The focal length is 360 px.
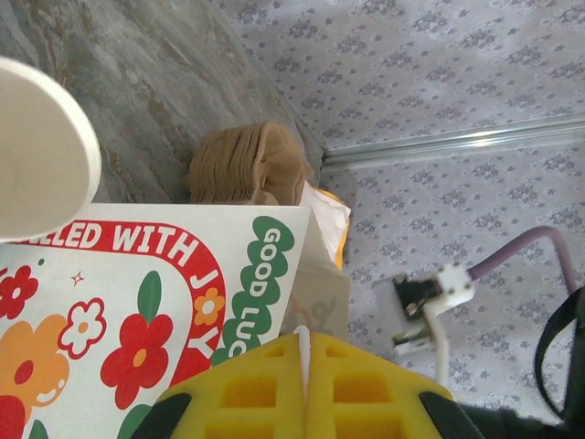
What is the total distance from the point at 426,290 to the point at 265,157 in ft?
1.038

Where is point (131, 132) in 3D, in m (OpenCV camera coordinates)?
(-0.192, -0.102, 0.413)

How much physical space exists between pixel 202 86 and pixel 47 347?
42.3 centimetres

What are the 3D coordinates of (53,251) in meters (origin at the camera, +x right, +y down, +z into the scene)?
(-0.146, 0.019, 0.213)

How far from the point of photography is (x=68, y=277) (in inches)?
7.98

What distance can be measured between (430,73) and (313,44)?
21.8 cm

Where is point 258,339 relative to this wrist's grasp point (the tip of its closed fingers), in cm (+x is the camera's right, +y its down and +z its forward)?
(-1.8, 1.5, 5.7)

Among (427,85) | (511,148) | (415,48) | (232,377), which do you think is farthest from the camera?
(511,148)

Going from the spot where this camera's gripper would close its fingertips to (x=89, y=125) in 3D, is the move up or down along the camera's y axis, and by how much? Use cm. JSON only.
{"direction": "up", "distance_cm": 9.0}

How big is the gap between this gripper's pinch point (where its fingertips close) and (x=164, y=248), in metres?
0.124

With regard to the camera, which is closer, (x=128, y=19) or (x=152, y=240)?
(x=152, y=240)

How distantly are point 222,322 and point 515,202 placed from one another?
73.2cm

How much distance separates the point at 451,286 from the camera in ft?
0.650

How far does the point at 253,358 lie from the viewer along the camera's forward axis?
0.251ft

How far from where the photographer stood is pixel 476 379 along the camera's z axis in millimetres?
635

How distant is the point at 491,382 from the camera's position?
62.2 cm

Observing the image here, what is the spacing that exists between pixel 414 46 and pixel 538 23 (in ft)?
0.583

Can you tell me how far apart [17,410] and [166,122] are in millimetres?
361

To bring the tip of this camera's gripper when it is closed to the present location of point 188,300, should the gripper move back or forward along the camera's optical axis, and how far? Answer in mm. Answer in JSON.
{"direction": "forward", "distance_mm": 78}

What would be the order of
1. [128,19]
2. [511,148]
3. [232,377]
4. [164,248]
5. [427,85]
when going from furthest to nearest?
[511,148] > [427,85] > [128,19] > [164,248] > [232,377]

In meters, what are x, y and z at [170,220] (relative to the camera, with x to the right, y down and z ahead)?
(-0.070, 0.000, 0.200)

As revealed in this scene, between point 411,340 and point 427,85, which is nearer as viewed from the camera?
point 411,340

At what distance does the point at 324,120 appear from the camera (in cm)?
81.9

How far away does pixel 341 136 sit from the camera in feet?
2.866

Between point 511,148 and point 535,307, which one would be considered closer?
point 535,307

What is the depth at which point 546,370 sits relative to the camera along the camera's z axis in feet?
1.928

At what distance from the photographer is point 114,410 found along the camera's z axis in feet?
0.523
